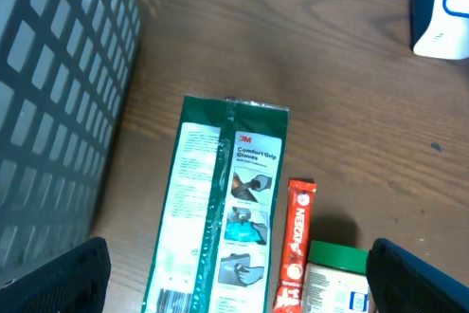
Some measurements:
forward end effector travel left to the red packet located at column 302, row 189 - 25 cm.
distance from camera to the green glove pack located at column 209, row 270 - 34 cm.
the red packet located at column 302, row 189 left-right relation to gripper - Right.
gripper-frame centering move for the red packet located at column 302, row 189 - Right: 8 cm, down: 14 cm.
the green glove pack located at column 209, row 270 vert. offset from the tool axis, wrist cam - Down: 20 cm.
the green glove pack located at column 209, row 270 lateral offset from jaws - Left: 3 cm.
